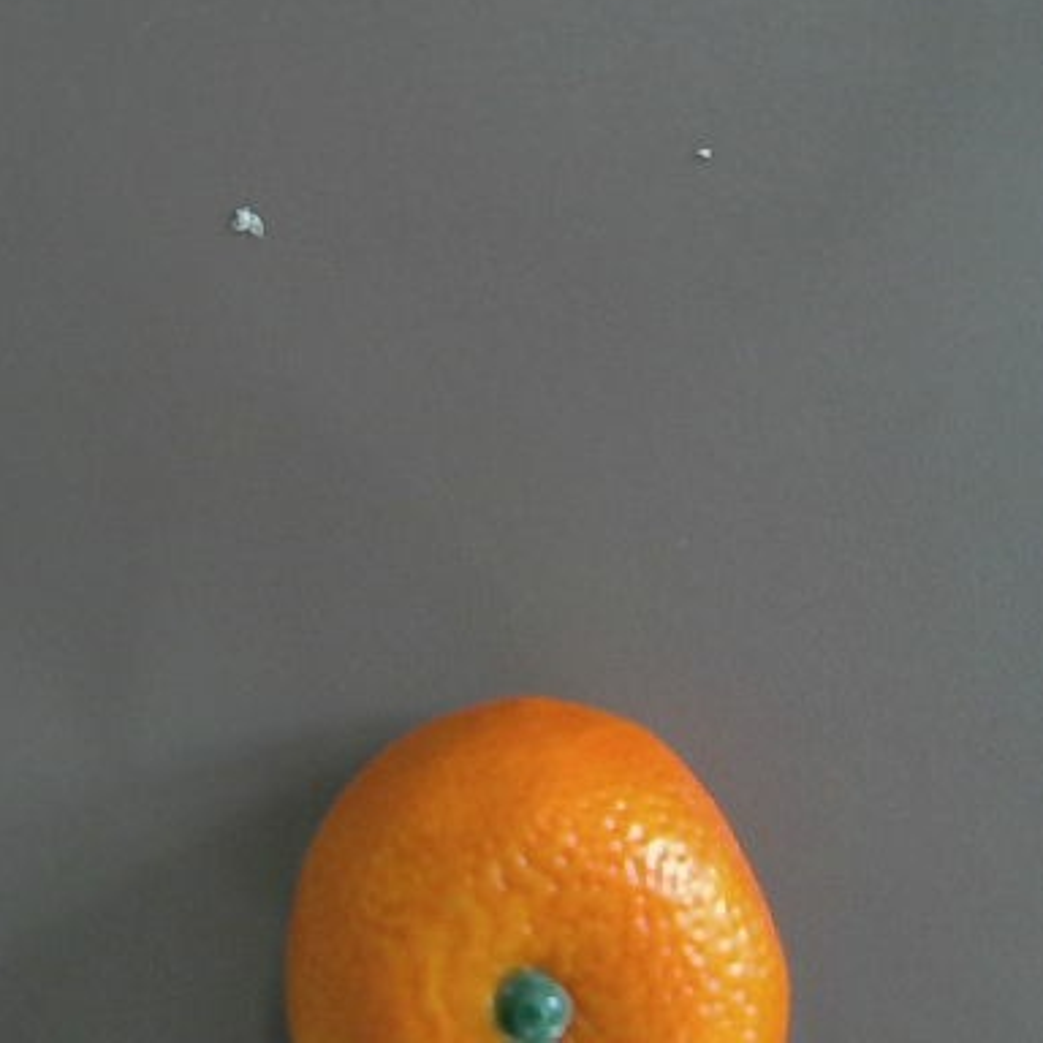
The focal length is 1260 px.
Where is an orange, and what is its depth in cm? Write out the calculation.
Position in the image: (525, 878)
Edges: (302, 870), (751, 870)
Size in pixels = 751 - 302 = 449 px
Real size ≈ 6.3 cm
Distance = focal length · real size / size in pixels = 1260 · 6.3 / 449 = 17.7 cm
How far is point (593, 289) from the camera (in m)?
0.228
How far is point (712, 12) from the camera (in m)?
0.231
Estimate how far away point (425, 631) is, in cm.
22.4
